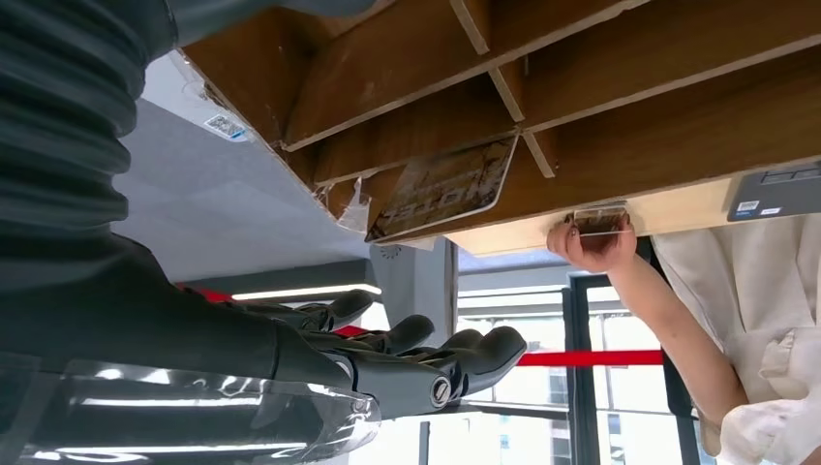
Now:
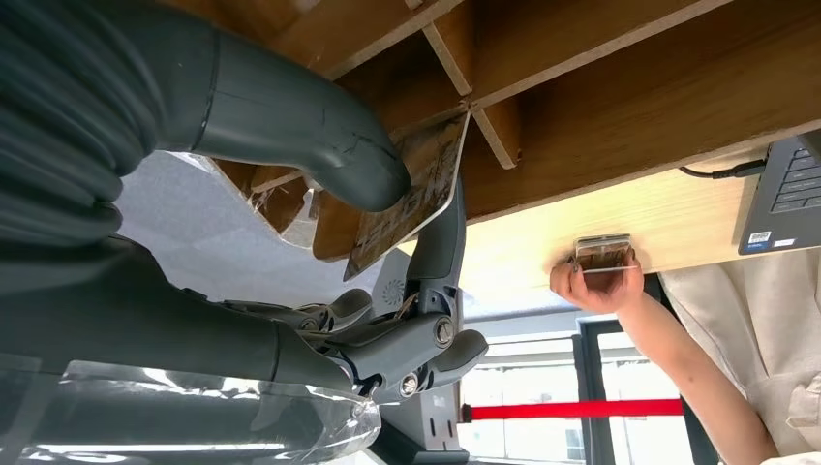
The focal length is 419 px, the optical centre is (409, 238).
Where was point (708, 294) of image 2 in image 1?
[695, 256]
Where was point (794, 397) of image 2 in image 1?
[767, 351]
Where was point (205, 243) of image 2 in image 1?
[201, 196]
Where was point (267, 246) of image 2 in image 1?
[264, 199]
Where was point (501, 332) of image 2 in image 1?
[494, 285]
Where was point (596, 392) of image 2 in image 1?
[582, 343]
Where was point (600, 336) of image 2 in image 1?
[589, 290]
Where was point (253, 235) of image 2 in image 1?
[250, 188]
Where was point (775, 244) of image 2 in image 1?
[762, 212]
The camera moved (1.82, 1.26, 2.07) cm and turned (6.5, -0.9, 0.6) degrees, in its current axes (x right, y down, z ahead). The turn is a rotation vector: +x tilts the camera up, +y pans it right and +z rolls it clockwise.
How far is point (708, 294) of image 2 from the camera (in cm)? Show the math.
Match in image 1: (695, 256)
Lens distortion: small
Corrected for the turn = (695, 256) rotated by (-6.5, 0.9, -0.6) degrees = (708, 301)
Shift in y = 301 - 294 = 7 px, too small to triangulate
Estimated depth ≈ 69.2 cm
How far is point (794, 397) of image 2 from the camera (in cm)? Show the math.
Match in image 1: (767, 351)
Lens distortion: small
Corrected for the turn = (767, 351) rotated by (-6.5, 0.9, -0.6) degrees = (794, 402)
Shift in y = 402 - 397 = 5 px, too small to triangulate
Estimated depth ≈ 55.6 cm
